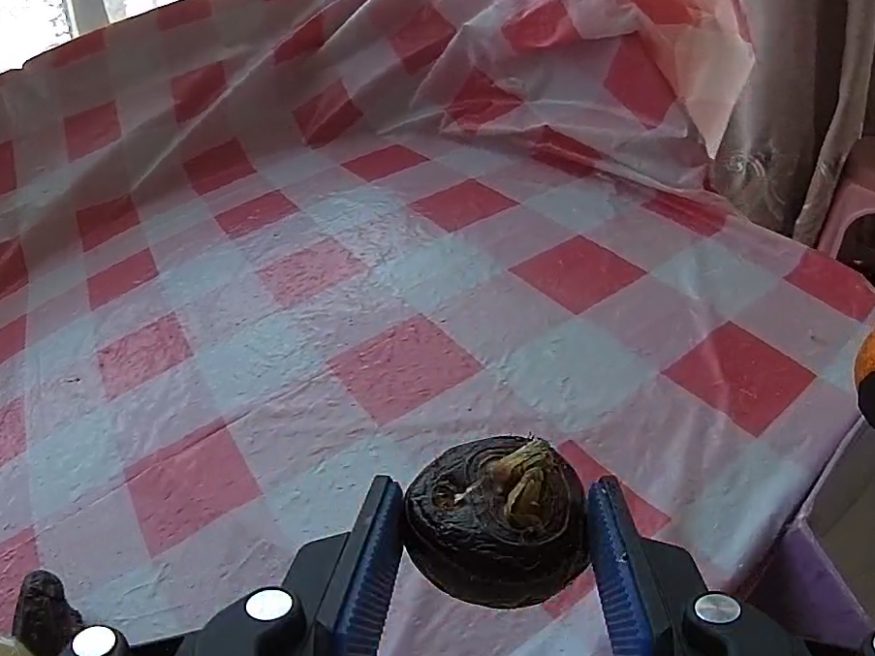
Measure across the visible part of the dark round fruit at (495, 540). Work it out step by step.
True size ≈ 3.6 cm
Opposite edges: (488, 438), (501, 608)
Size in pixels = √((501 − 488)² + (608 − 438)²) = 170 px
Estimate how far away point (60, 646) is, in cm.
14.8
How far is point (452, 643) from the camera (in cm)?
17.4
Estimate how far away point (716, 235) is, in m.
0.344
